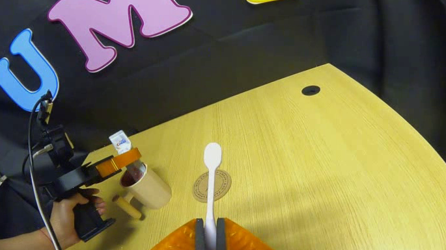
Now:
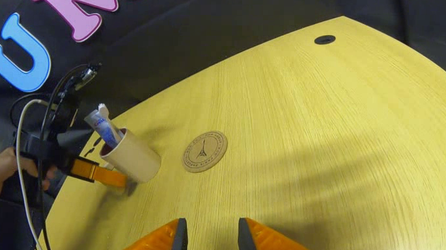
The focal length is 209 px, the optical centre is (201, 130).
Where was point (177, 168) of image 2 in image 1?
[188, 198]
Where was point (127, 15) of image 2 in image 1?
[141, 53]
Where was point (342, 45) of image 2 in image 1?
[325, 97]
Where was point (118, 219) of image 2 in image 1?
[134, 240]
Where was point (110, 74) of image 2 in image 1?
[115, 105]
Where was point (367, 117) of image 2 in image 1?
[339, 164]
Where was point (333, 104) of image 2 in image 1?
[314, 152]
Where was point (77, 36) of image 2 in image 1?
[90, 66]
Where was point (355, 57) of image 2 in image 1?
[335, 110]
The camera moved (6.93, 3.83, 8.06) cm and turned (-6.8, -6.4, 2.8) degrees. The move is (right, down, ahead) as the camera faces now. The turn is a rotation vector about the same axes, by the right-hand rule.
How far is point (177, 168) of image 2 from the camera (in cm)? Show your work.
Same point in image 1: (188, 198)
Lens distortion: too large to triangulate
Depth by eye ≈ 36.2 cm
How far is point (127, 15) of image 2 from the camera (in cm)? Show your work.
Same point in image 1: (141, 53)
Lens distortion: too large to triangulate
Depth by eye ≈ 46.1 cm
